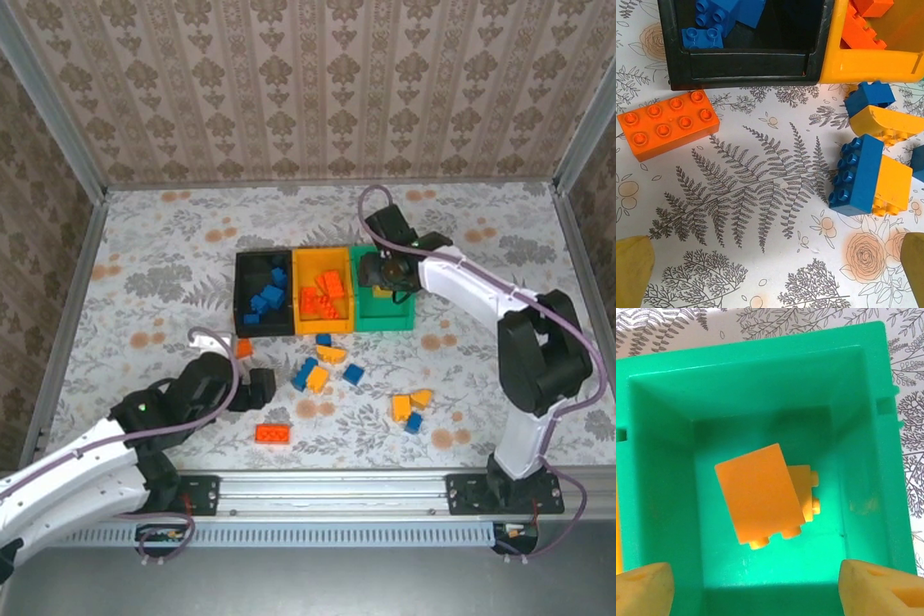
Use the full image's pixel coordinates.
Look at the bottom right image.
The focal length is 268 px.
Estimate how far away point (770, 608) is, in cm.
17.9
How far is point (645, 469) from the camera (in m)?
0.122
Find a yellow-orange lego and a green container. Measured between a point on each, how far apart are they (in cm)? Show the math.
Yellow-orange lego: pixel (758, 491), depth: about 12.2 cm
Green container: pixel (656, 480), depth: about 13.1 cm
Offset across the image: about 5.0 cm
Depth offset = 13.1 - 12.2 = 0.9 cm
Total distance = sqrt(offset across the image^2 + depth offset^2) = sqrt(5.0^2 + 0.9^2) = 5.1 cm
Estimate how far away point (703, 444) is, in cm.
18.9
